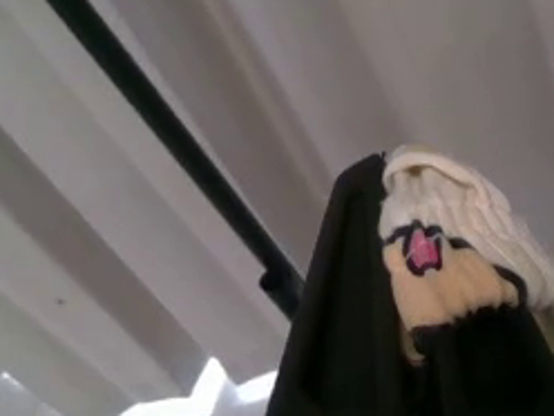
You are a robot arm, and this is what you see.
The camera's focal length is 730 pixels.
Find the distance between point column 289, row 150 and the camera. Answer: approx. 1081 millimetres
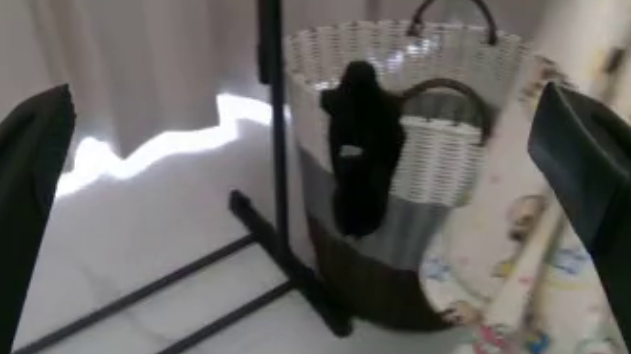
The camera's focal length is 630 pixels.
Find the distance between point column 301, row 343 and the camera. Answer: approx. 1141 millimetres
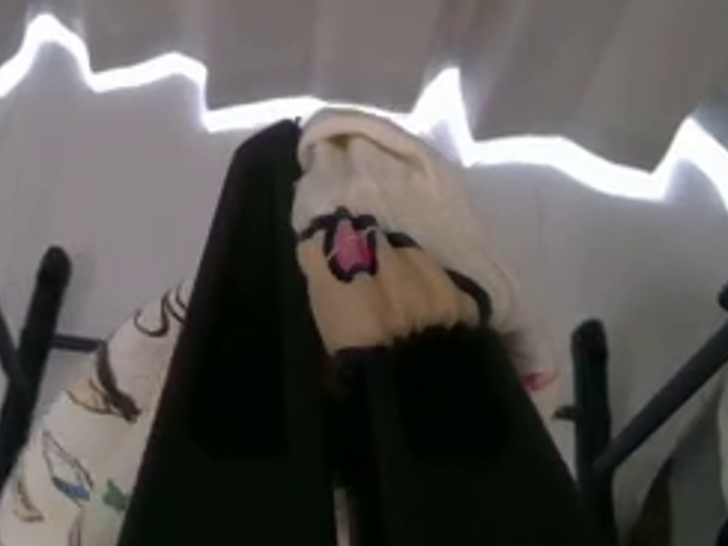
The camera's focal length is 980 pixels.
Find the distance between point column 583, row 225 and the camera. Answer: approx. 1417 millimetres
